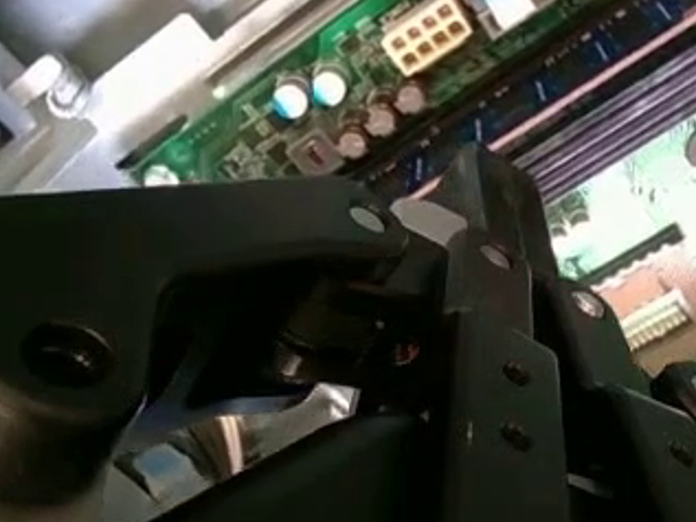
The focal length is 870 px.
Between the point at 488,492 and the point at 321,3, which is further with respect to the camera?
the point at 321,3

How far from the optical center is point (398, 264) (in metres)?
0.116

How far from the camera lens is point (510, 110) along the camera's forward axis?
0.596 ft

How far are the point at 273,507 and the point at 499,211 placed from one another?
79 millimetres

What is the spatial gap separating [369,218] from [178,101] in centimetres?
12.2

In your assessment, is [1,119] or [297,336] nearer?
[297,336]

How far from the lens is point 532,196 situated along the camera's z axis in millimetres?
149

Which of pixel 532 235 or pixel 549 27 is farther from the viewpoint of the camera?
pixel 549 27

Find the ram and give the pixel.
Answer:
(664, 82)

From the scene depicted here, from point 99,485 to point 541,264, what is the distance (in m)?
0.077

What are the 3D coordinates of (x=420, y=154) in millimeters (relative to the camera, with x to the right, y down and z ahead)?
(17, -25, 199)

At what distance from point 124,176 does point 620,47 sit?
0.444 ft

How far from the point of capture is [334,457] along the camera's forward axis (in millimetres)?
81

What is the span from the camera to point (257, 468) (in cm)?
7.8

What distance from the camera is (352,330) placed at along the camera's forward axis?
112mm

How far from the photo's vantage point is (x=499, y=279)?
0.116 metres

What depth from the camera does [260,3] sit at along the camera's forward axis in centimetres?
21.3

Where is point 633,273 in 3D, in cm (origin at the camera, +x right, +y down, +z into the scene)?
(7.7, 0.3, 22.6)
